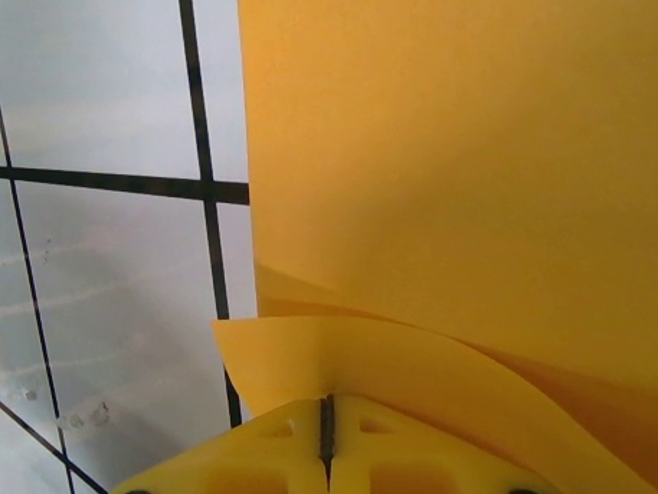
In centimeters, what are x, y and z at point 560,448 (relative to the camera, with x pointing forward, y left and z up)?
(6.6, -2.6, -2.3)

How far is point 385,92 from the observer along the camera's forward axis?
0.243ft

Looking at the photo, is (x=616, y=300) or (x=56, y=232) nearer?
(x=616, y=300)

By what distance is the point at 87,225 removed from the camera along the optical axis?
0.143 m

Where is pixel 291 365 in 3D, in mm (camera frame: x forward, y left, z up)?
(92, 6, -19)

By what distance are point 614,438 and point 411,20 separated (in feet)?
0.176

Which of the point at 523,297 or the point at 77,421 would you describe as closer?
the point at 523,297

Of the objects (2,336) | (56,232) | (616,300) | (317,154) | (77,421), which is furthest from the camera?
(2,336)

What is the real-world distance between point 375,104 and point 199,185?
4.5 centimetres

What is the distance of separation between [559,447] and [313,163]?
0.050 m

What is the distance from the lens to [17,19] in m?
0.143

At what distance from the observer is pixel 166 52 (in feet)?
0.342

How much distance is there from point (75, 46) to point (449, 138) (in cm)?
9.8

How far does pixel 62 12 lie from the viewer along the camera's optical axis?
0.415ft

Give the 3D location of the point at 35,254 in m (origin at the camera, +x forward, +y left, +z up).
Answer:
(0.172, 0.090, -0.002)

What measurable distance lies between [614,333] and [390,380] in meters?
0.031

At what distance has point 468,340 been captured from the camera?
7.4cm

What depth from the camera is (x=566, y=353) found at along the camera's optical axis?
6.6cm

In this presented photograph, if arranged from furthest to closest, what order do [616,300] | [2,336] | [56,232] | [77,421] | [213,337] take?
1. [2,336]
2. [77,421]
3. [56,232]
4. [213,337]
5. [616,300]

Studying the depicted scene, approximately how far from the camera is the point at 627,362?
0.206 ft

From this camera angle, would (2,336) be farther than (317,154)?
Yes

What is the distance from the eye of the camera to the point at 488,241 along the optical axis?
0.229 ft

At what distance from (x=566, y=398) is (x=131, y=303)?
103 millimetres
